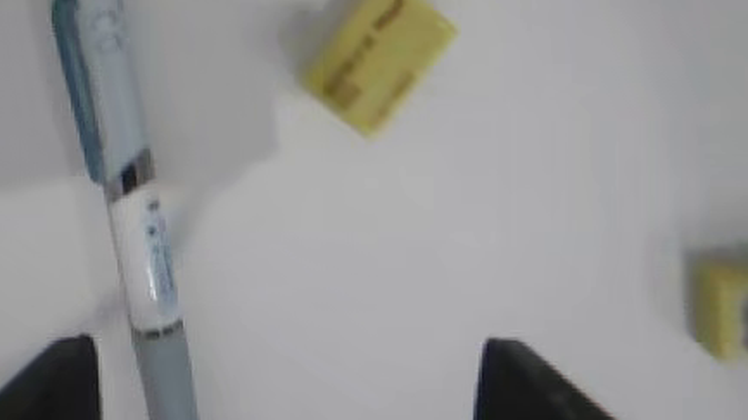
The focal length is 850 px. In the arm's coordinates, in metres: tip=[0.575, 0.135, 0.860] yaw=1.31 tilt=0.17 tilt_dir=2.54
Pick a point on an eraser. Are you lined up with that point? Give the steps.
Eraser: at (393, 35)
Where the gripper would land: (260, 235)
Error right in the image: about 0.028 m
Error up in the image: about 0.047 m
Image right, in the arm's axes = (cos(yaw), sin(yaw)) = (cos(1.31), sin(1.31)) = (0.258, 0.966)
Image up, in the arm's axes = (-sin(yaw), cos(yaw)) = (-0.966, 0.258)
Move = error right * image right + error up * image up = 0.028 * (0.258, 0.966) + 0.047 * (-0.966, 0.258) = (-0.038, 0.039) m
New position = tip + move = (0.575, 0.135) + (-0.038, 0.039) = (0.537, 0.174) m
Length of the move = sqrt((-0.038)^2 + 0.039^2) = 0.054 m
Lined up (within 0.02 m)? 0.054 >= 0.02, so no
